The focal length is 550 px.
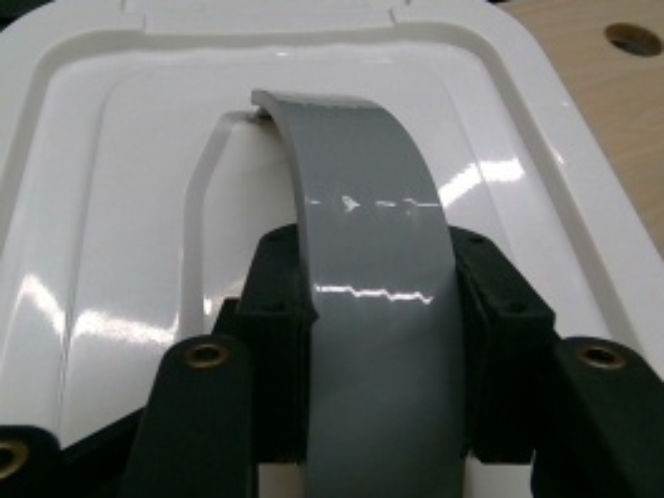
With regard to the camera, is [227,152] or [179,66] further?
[179,66]

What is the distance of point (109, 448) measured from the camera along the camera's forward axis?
6.8 cm

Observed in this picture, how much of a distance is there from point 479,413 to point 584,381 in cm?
1.8

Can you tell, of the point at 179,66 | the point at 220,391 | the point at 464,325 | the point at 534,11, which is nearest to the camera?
the point at 220,391

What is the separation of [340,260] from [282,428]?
1.07 inches

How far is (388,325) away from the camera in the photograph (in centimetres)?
8.4

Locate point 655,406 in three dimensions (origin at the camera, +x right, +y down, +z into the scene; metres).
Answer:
(0.037, 0.018, 0.063)

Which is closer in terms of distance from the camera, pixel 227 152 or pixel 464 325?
pixel 464 325

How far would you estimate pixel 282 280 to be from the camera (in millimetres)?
87

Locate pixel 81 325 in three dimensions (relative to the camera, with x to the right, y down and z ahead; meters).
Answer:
(-0.079, 0.024, 0.171)

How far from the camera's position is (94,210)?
0.197 meters

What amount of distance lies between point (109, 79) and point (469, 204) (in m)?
0.162

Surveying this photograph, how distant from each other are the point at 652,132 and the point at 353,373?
400 millimetres

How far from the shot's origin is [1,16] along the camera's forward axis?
1.418m

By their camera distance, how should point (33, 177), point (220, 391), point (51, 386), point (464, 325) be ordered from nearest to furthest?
point (220, 391) < point (464, 325) < point (51, 386) < point (33, 177)

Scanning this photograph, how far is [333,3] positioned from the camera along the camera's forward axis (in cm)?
25.8

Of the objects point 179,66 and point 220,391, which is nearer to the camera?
point 220,391

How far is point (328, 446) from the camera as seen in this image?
79 mm

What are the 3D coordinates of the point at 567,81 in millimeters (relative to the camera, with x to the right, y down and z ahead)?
(181, -129, 419)

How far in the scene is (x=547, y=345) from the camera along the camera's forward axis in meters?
0.078

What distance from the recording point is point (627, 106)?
1.337 feet

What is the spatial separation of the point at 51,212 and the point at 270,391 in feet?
0.498

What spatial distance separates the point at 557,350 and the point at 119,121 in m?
0.200
